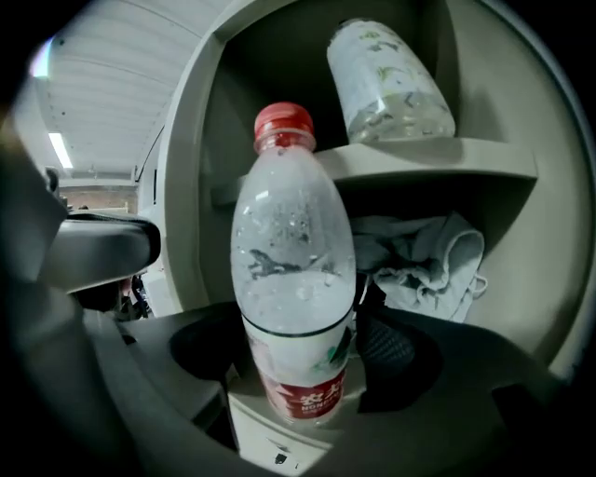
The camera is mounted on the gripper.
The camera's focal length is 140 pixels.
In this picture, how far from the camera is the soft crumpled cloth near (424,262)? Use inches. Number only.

6.5

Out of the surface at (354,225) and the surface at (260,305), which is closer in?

surface at (260,305)

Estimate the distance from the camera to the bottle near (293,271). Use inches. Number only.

1.9

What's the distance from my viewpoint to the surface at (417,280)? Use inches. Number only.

6.1

